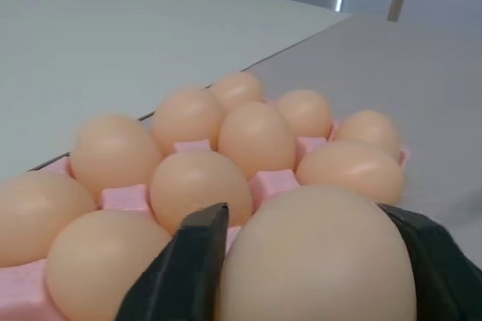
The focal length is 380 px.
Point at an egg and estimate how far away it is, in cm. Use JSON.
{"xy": [317, 305], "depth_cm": 6.4}
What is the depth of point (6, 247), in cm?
12.0
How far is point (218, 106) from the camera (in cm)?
19.6
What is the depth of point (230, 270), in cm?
7.5
